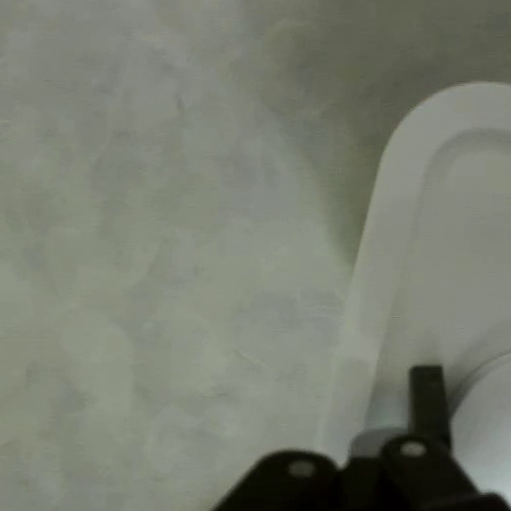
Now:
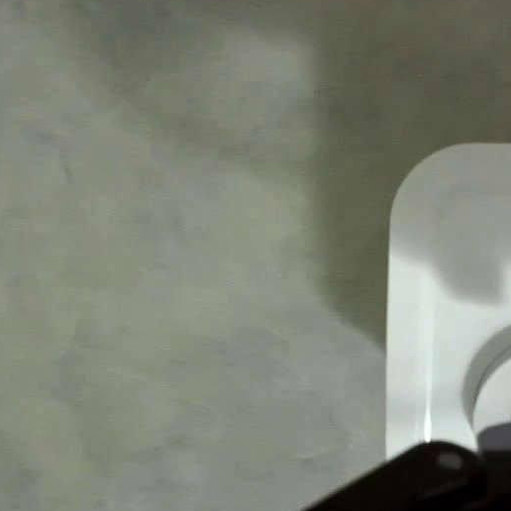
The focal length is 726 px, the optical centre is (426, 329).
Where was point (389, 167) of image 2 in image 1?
hidden
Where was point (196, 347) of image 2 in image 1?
[264, 300]
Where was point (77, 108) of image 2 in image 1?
[203, 43]
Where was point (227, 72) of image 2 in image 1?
[352, 27]
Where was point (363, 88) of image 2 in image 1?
[485, 61]
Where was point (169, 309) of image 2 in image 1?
[246, 256]
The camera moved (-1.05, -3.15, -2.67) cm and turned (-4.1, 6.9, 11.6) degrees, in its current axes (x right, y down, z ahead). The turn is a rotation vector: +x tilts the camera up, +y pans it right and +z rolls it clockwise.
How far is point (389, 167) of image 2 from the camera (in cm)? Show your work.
Match in image 1: hidden, so can't triangulate
Estimated depth ~ 37.7 cm
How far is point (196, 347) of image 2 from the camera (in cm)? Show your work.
Match in image 1: (264, 300)
Lens distortion: small
Corrected for the turn = (264, 300) rotated by (4.1, -6.9, -11.6) degrees = (161, 290)
Parallax in y = 290 - 347 = -57 px
Pixels from centre = 290 - 329 = -39 px
Depth = (focal length * move down - pixels from centre * move ahead) / parallax = (726 * (-3.15) - (-39) * (-2.67)) / (-57) = (-2286.9 - 104.13) / (-57) = -2391.03 / (-57) = 41.9 cm
